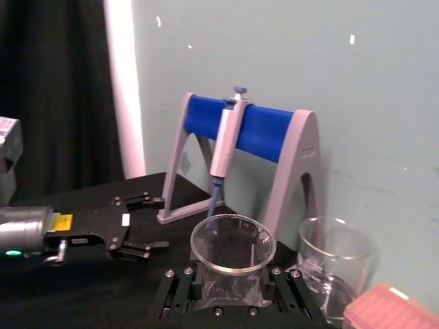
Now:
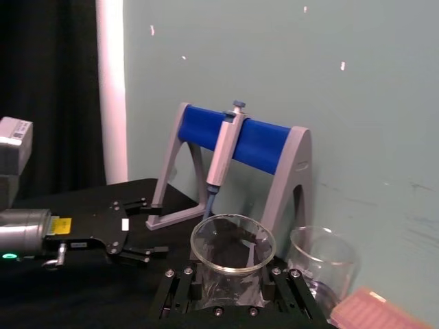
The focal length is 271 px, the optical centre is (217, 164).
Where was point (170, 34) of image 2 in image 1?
[175, 24]
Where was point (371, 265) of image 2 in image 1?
[391, 258]
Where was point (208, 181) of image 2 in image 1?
[211, 172]
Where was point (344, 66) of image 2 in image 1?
[353, 39]
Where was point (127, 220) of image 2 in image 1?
[128, 215]
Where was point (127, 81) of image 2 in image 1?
[139, 76]
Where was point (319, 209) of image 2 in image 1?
[332, 198]
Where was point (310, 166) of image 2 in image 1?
[318, 153]
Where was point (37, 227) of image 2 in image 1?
[37, 224]
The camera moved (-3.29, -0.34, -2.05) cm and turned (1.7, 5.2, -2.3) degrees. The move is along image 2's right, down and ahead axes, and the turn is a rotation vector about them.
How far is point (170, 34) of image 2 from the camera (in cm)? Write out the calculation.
In image 1: (175, 24)
Lens distortion: small
Corrected for the turn = (175, 24) rotated by (-1.7, -5.2, 2.3) degrees = (156, 30)
Disparity in x = 156 - 170 = -14 px
Pixels from centre = 156 - 217 = -61 px
Depth = (focal length × move right - pixels from centre × move ahead) / disparity = (271 × (-3.29) - (-61) × (-2.05)) / (-14) = (-891.59 - 125.05) / (-14) = -1016.64 / (-14) = 72.6 cm
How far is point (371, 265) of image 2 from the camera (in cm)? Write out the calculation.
In image 1: (391, 258)
Lens distortion: small
Corrected for the turn = (391, 258) rotated by (-1.7, -5.2, 2.3) degrees = (356, 268)
Disparity in x = 356 - 371 = -15 px
Pixels from centre = 356 - 217 = 139 px
Depth = (focal length × move right - pixels from centre × move ahead) / disparity = (271 × (-3.29) - 139 × (-2.05)) / (-15) = (-891.59 - (-284.95)) / (-15) = -606.64 / (-15) = 40.4 cm
